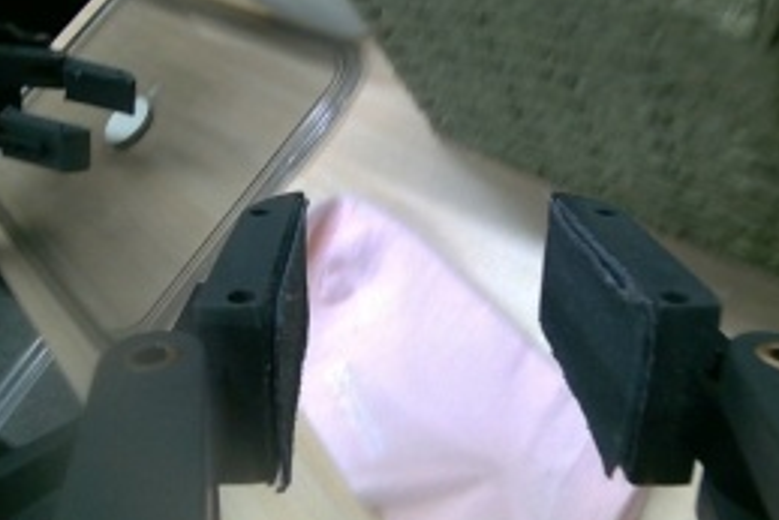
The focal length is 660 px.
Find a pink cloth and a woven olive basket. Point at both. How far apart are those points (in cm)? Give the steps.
Pink cloth: pixel (443, 410), depth ≈ 22.8 cm
Woven olive basket: pixel (753, 88), depth ≈ 13.9 cm
Offset in the image plane ≈ 11.2 cm
Depth offset = 22.8 − 13.9 = 8.9 cm
Distance = √(offset in the image plane² + depth offset²) = √(11.2² + 8.9²) = 14.3 cm
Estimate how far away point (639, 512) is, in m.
0.186
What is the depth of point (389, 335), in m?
0.253
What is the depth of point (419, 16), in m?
0.211
